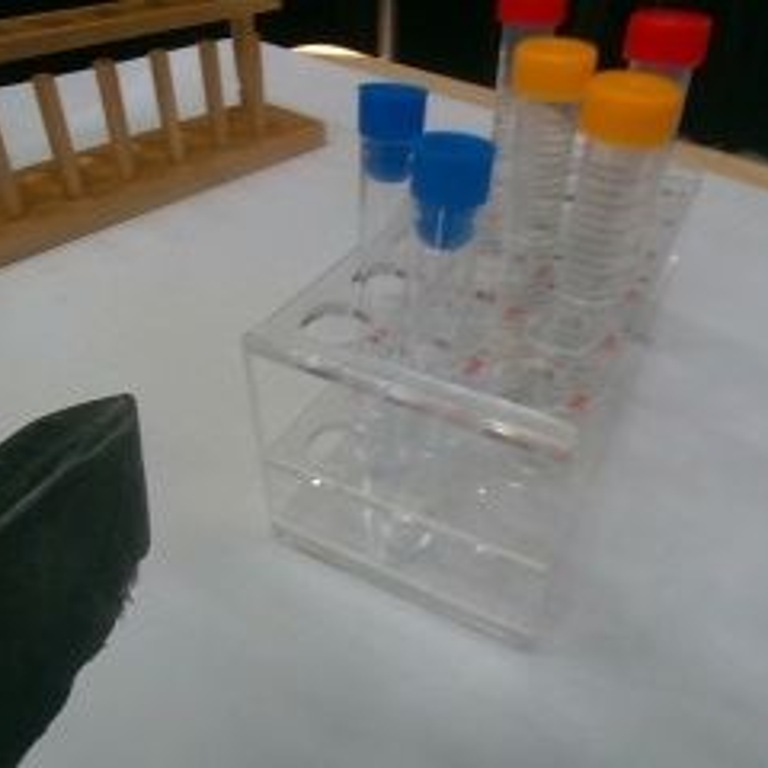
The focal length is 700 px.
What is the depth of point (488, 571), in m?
0.190
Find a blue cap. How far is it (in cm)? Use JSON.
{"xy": [452, 155], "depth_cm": 12.8}
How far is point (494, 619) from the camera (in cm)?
17.9
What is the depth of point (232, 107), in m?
0.453
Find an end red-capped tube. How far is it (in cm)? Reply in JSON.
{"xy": [670, 33], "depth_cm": 17.8}
